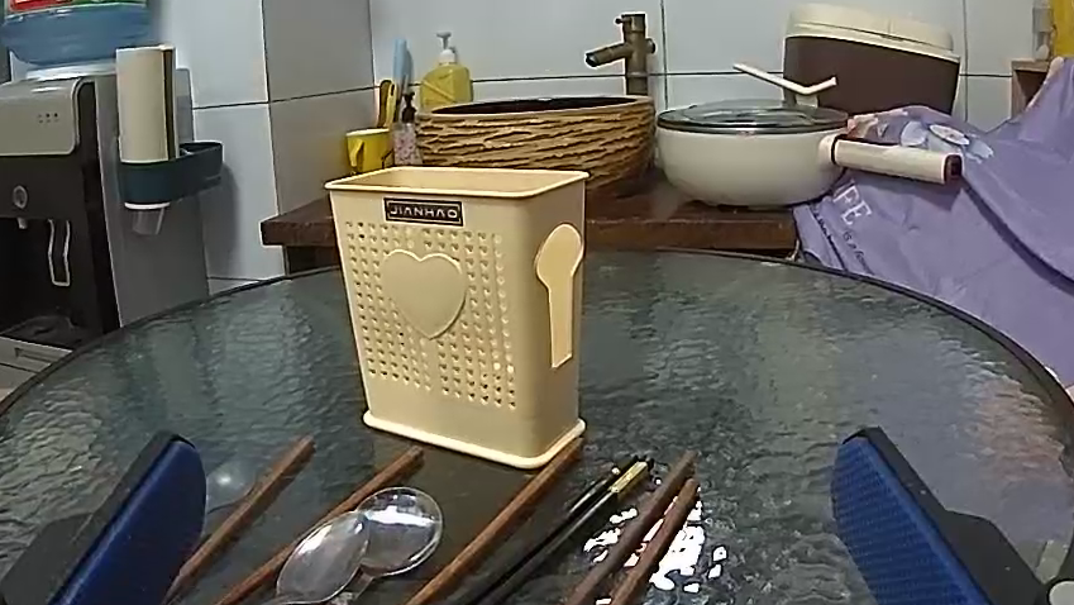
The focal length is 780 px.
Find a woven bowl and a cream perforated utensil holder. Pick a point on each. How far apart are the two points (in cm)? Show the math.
Woven bowl: pixel (601, 137), depth ≈ 112.0 cm
Cream perforated utensil holder: pixel (461, 262), depth ≈ 41.2 cm
Difference in the image plane ≈ 20.5 cm
Depth difference = 112.0 - 41.2 = 70.8 cm
Straight-line distance = sqrt(difference in the image plane^2 + depth difference^2) = sqrt(20.5^2 + 70.8^2) = 73.7 cm
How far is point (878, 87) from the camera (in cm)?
111.9
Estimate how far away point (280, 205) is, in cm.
126.2
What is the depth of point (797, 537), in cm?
33.3
